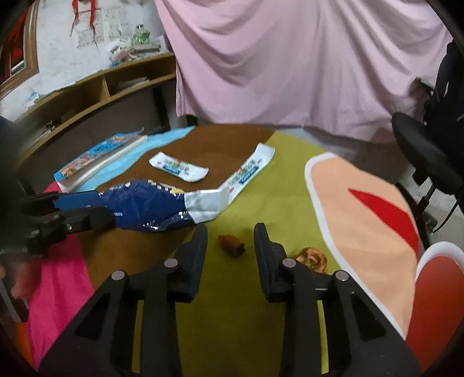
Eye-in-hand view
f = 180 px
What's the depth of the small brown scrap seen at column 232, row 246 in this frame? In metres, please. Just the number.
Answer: 0.119
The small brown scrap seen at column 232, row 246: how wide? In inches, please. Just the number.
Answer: 0.5
